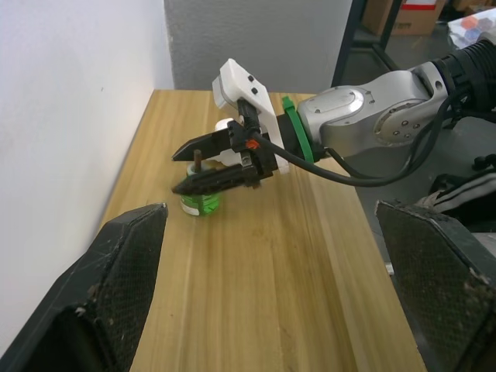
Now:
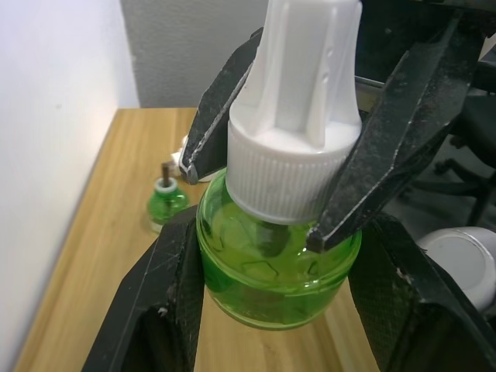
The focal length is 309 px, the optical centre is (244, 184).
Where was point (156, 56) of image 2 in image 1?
[193, 38]
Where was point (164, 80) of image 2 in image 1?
[199, 62]
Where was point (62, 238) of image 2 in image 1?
[101, 213]
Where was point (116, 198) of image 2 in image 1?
[150, 178]
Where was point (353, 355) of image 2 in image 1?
[366, 346]
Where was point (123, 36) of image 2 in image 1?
[162, 16]
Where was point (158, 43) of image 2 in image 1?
[195, 24]
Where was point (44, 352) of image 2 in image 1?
hidden
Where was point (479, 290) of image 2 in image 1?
out of view
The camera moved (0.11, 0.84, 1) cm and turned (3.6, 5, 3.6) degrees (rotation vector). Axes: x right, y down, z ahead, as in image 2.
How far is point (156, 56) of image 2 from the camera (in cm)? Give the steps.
Same point in image 1: (193, 38)
Lens distortion: small
Corrected for the turn = (193, 38) rotated by (-3.6, -5, -3.6) degrees = (158, 63)
Parallax in y = 63 - 56 = 7 px, too small to triangulate
Estimated depth ≈ 62.9 cm
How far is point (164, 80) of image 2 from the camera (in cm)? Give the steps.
Same point in image 1: (199, 62)
Lens distortion: small
Corrected for the turn = (199, 62) rotated by (-3.6, -5, -3.6) degrees = (165, 86)
Parallax in y = 86 - 80 = 6 px, too small to triangulate
Estimated depth ≈ 66.5 cm
